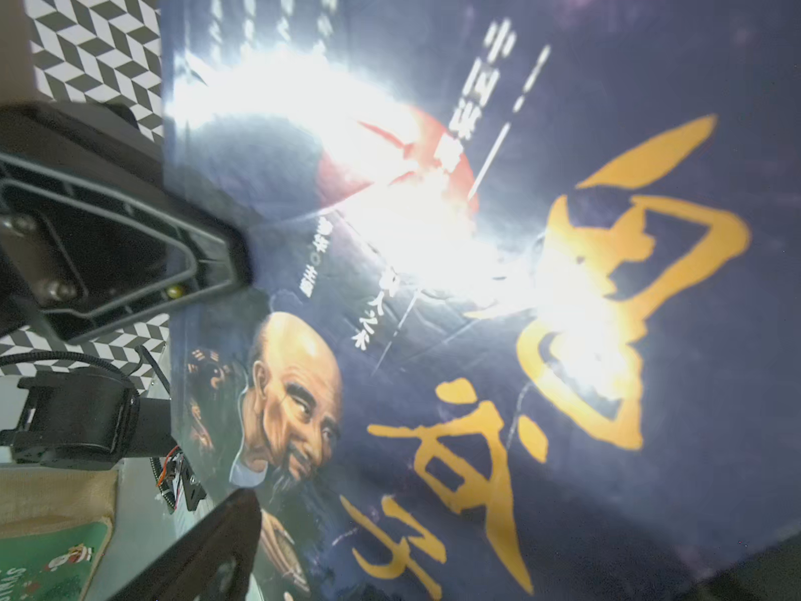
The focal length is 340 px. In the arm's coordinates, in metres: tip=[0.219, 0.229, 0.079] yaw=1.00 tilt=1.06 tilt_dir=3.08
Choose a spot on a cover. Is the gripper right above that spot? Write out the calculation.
Cover: pixel (522, 378)
Spot straight below the gripper: (393, 500)
Gap right in the image ≈ 0.048 m
Gap up in the image ≈ 0.021 m
Image right, in the arm's axes = (cos(yaw), sin(yaw)) = (cos(1.00), sin(1.00)) = (0.540, 0.841)
Image up, in the arm's axes = (-sin(yaw), cos(yaw)) = (-0.841, 0.540)
Move = gap right × image right + gap up × image up = 0.048 × (0.540, 0.841) + 0.021 × (-0.841, 0.540) = (0.008, 0.052) m
Goal = tip + move = (0.219, 0.229) + (0.008, 0.052) = (0.227, 0.281) m
Length of the move = √(0.008² + 0.052²) = 0.053 m
Lined up (within 0.02 m)? 0.053 ≥ 0.02, so no
